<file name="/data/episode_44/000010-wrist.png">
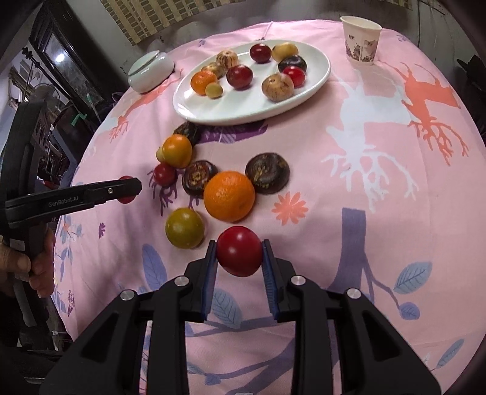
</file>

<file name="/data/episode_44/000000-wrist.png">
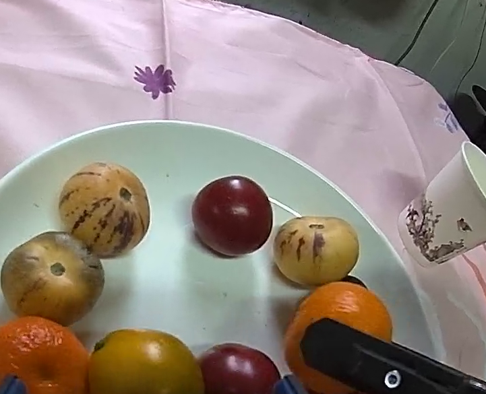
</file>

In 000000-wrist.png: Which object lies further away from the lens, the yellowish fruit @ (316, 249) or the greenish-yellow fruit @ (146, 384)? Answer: the yellowish fruit
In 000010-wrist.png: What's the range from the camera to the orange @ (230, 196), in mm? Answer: 155 mm
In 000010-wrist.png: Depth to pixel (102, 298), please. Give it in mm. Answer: 198 mm
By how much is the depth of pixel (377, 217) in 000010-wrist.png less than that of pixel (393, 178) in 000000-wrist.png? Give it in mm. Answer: 214 mm
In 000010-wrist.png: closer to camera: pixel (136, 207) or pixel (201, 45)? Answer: pixel (136, 207)
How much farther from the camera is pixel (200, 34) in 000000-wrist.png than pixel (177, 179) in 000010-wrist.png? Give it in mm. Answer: 115 mm
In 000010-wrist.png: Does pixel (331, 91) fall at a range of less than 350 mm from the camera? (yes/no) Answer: yes
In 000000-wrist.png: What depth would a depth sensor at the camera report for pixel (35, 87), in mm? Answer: 232 mm
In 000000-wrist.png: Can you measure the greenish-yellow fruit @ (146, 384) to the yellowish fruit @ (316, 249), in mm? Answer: 112 mm
